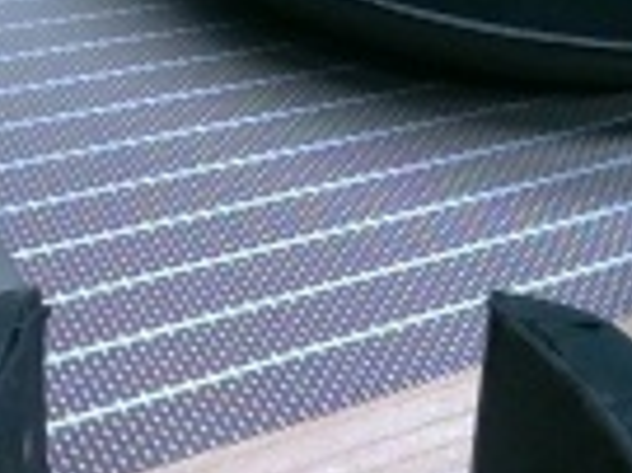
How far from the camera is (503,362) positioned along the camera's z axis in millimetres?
97

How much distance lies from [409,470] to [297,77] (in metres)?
0.109

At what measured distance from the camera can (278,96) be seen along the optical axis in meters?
0.228

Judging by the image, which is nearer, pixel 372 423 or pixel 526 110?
pixel 372 423

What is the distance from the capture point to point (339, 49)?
0.816 feet

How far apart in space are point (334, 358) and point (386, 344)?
0.010 meters

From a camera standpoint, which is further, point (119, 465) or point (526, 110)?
point (526, 110)

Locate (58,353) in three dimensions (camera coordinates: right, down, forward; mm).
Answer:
(-41, 19, 158)

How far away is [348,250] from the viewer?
0.191m

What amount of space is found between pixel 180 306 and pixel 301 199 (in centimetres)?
4.1

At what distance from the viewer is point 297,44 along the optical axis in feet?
0.809

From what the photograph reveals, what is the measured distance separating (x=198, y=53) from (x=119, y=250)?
0.236ft

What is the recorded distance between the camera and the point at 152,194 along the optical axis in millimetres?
193

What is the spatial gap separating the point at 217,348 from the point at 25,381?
0.076m

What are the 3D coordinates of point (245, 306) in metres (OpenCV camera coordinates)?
(-0.012, 0.012, 0.174)

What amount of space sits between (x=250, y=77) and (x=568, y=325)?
0.149 metres

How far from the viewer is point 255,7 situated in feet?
0.846

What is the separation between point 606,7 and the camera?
0.272 metres

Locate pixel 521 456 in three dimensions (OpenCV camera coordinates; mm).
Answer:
(18, 20, 93)

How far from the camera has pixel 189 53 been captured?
23.4 cm
